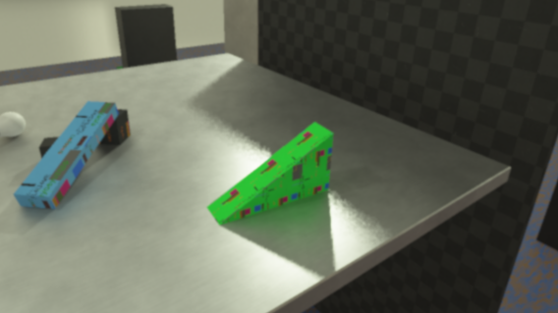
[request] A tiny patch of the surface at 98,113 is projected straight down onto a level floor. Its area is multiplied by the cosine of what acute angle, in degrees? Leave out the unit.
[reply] 15
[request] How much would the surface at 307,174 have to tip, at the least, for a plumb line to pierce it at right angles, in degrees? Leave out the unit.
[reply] 90
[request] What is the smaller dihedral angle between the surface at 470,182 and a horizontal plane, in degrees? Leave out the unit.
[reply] 0
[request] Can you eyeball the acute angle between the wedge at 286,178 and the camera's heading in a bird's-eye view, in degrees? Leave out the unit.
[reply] 59
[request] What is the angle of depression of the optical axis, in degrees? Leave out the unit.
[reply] 28
